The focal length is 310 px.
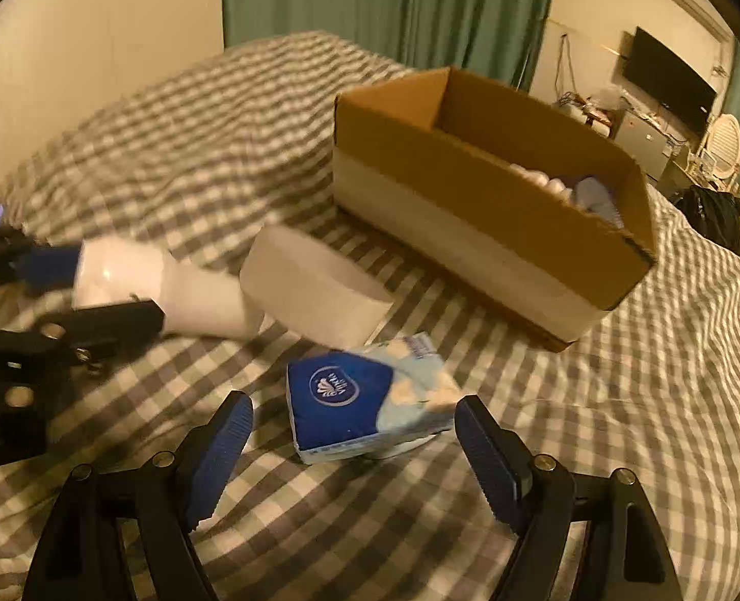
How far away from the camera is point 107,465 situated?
3.32 inches

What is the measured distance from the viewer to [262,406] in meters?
0.146

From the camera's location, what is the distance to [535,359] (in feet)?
0.611

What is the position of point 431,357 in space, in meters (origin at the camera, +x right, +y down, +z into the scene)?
(0.028, 0.026, 0.139)

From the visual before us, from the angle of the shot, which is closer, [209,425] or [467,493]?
[209,425]

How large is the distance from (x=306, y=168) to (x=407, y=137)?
0.140 meters

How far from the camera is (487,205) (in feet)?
0.510

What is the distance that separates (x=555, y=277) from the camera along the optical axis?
0.156 metres

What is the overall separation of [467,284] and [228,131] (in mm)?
233

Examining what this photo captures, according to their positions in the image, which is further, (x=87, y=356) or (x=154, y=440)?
(x=154, y=440)

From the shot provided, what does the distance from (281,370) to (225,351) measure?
1.27 inches

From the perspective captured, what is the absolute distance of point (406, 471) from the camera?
12.1cm

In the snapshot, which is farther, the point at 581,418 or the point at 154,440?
the point at 581,418

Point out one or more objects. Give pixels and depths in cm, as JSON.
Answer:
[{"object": "blue tissue pack", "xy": [371, 399], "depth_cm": 12.1}]

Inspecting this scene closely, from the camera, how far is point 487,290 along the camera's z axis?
19.8cm

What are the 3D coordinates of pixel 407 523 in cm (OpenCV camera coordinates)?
(1.5, 8.4, 9.6)

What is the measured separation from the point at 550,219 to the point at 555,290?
4.6cm

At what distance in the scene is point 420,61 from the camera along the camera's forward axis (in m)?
1.691
